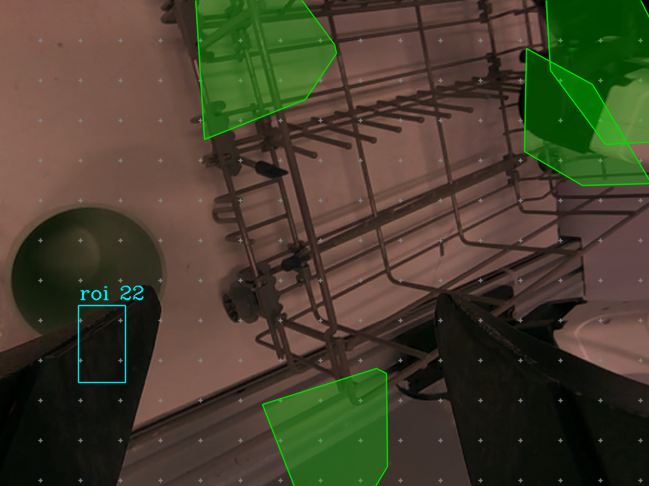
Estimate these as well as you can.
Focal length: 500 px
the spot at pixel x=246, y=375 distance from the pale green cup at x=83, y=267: 16.7 cm
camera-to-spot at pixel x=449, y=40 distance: 53.0 cm
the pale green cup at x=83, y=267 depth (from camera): 34.3 cm
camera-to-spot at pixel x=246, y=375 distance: 43.1 cm
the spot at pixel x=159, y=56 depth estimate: 36.5 cm
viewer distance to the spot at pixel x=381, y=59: 48.2 cm
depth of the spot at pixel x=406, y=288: 53.8 cm
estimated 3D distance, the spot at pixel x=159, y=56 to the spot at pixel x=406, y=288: 33.4 cm
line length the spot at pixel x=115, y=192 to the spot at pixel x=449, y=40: 38.1 cm
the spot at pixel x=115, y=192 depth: 35.4 cm
